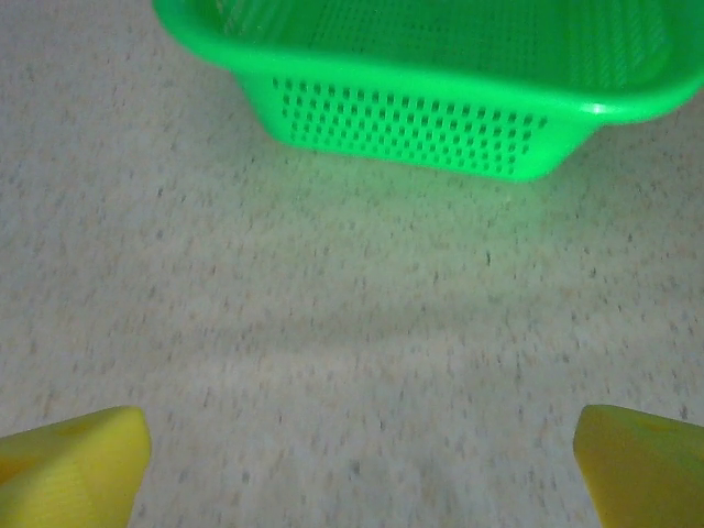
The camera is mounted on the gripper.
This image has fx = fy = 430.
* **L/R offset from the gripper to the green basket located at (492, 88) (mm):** 53 to the right
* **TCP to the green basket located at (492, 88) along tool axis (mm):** 115
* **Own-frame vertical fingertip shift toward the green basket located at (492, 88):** up
